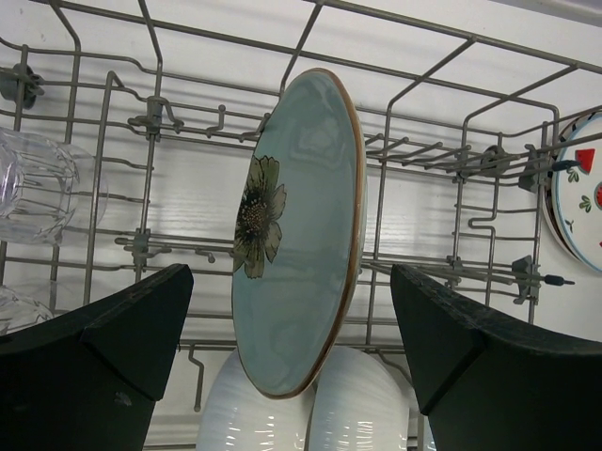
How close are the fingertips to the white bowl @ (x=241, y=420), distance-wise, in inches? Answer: Close to 5.9 inches.
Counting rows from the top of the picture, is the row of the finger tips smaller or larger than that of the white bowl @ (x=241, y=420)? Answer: The row number is smaller for the finger tips.
